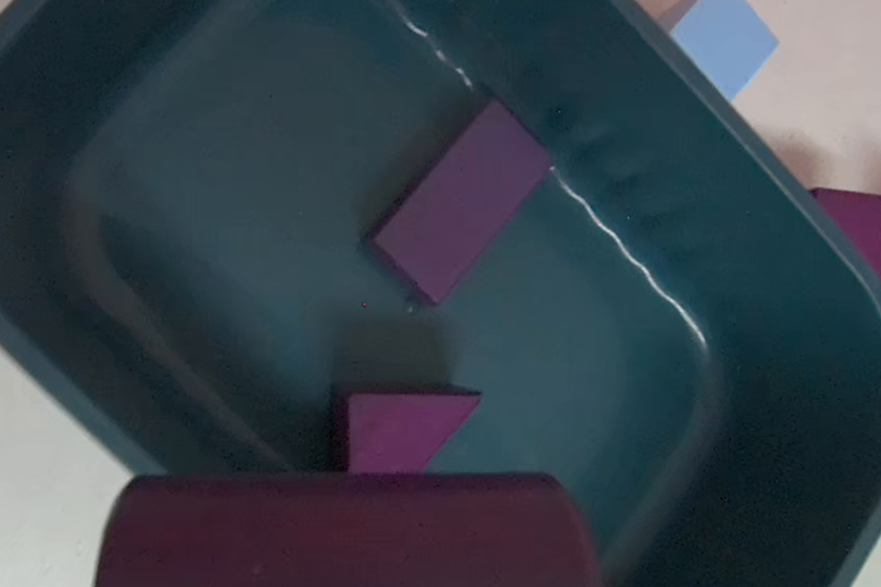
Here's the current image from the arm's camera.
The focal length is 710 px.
Need the purple brick @ (455, 210)'s length. Use centimeters. Round it. Return JSON.
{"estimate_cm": 6}
Before I do anything, I need to know how wide the purple brick @ (455, 210) is. Use centimeters. Round it. Return JSON.
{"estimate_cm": 3}
How much distance separates the camera from the purple brick @ (455, 210)? Use centimeters. Round it. Return JSON.
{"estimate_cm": 22}
